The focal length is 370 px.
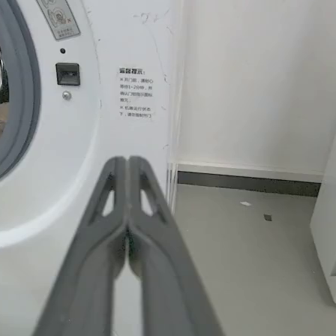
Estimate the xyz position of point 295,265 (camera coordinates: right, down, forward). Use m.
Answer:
(0.258, 0.198, 0.800)

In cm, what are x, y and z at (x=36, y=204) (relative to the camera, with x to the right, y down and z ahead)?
(-15.9, 4.4, 43.2)

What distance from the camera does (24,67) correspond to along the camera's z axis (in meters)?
0.34

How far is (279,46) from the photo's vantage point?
79.8cm

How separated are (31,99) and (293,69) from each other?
63.4cm

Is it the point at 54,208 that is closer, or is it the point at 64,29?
the point at 64,29

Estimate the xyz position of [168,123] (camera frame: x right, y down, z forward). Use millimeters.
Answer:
(0, -41, 339)

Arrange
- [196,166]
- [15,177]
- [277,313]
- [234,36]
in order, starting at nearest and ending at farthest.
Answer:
[15,177] → [277,313] → [234,36] → [196,166]

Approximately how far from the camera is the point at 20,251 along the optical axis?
45.1 cm

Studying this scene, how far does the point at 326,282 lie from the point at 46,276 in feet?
1.82

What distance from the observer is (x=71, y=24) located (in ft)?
1.03

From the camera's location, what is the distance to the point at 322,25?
30.25 inches

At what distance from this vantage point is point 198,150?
954mm

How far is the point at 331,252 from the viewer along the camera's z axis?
0.71 meters

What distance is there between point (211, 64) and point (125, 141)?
1.775 feet

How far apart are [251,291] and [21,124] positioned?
55.7 cm

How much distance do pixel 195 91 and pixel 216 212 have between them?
298 mm

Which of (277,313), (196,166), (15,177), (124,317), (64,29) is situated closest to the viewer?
(64,29)

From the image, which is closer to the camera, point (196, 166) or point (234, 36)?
point (234, 36)

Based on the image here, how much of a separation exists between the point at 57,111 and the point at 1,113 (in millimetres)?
258

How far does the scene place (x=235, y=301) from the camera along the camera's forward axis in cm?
71.9

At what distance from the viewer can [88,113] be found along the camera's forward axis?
1.177 ft
